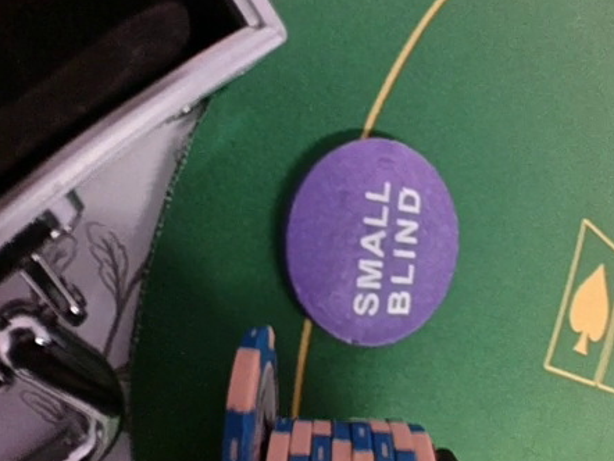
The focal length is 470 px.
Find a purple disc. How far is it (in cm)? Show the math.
Pixel: (372, 227)
Endpoints: (372, 138), (372, 345)
Apparent size = 345 - 138 = 207 px
Real size ≈ 4.7 cm
Depth = focal length × real size / apparent size = 470 × 4.7 / 207 = 10.7 cm
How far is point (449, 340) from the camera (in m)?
0.123
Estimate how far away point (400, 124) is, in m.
0.113
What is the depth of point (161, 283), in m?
0.085
